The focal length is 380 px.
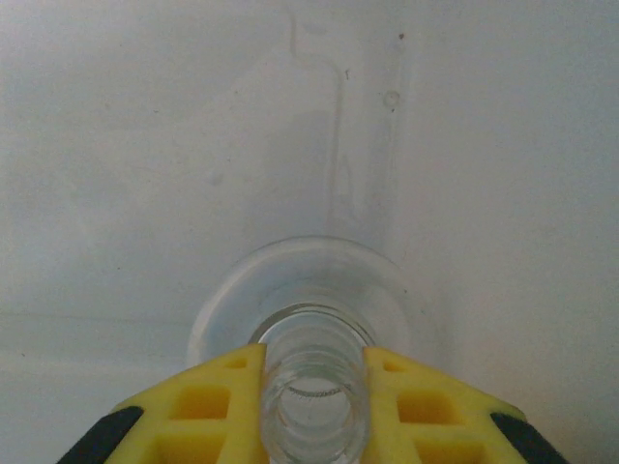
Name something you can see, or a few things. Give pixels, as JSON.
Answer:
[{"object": "small glass beaker", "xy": [309, 291]}]

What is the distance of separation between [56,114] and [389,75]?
0.448 feet

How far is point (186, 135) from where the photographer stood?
0.15m

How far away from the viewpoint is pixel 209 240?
16.5 centimetres

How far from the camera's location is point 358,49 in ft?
0.49

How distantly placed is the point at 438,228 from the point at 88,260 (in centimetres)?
15.7

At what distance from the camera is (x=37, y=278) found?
0.549 ft

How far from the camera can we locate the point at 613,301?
0.587ft

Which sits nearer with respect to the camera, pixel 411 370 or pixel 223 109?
pixel 411 370

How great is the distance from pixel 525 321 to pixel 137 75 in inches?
8.07

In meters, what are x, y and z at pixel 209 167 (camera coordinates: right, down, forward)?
(-0.042, -0.027, 0.158)

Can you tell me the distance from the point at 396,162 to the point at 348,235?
3.7 cm

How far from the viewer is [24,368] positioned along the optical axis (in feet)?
0.58

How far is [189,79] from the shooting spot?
0.15 metres

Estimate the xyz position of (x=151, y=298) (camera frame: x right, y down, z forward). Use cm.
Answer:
(-7.2, 3.0, 17.1)

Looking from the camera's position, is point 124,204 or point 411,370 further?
point 124,204

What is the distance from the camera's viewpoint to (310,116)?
154 mm

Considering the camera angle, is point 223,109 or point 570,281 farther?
point 570,281
